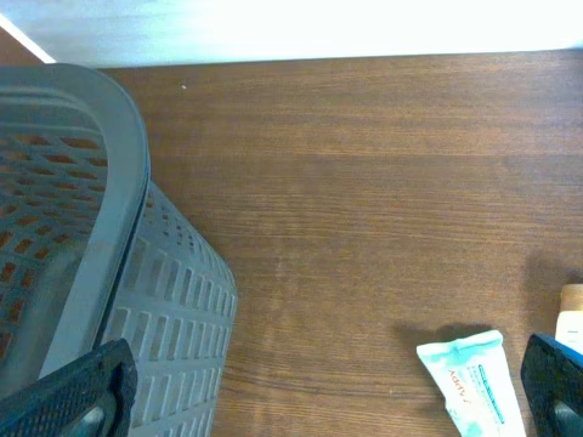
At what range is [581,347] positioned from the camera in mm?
319

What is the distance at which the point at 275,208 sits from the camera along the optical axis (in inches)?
18.99

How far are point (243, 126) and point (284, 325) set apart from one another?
0.266 m

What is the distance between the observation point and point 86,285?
17.3cm

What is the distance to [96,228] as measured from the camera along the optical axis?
0.598 ft

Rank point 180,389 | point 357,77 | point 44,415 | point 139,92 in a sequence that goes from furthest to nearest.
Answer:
point 139,92
point 357,77
point 180,389
point 44,415

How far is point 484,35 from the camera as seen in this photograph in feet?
1.535

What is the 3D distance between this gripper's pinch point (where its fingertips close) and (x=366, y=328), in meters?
0.330

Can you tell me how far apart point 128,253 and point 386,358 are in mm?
299

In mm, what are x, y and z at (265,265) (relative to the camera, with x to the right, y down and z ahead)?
(-29, 54, 460)

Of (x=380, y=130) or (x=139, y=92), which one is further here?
(x=139, y=92)

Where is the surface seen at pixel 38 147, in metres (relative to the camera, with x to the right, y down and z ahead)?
(-0.171, -0.048, 0.286)

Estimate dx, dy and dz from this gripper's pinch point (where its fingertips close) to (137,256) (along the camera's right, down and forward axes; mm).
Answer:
(-91, -13, 127)

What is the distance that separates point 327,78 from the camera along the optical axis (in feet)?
1.737

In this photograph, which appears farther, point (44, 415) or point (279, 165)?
point (279, 165)

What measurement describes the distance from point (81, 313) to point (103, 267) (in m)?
0.020

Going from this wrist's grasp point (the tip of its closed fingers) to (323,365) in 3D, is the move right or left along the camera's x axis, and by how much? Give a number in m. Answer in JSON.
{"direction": "right", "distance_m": 0.025}

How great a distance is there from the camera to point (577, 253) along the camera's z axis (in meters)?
0.379

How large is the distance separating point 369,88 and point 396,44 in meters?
0.067

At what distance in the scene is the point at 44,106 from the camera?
23.6cm

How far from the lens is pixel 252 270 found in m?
0.462

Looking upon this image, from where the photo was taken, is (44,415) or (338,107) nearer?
(44,415)

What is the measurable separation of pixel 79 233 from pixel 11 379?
16.3cm

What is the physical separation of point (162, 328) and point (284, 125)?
1.078 feet

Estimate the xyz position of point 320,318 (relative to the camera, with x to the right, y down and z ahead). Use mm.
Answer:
(32, 108, 423)

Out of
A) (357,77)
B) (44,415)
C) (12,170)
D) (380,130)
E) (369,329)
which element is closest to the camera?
(44,415)

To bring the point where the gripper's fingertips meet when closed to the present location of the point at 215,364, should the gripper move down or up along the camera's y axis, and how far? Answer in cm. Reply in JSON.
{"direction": "down", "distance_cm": 10.9}
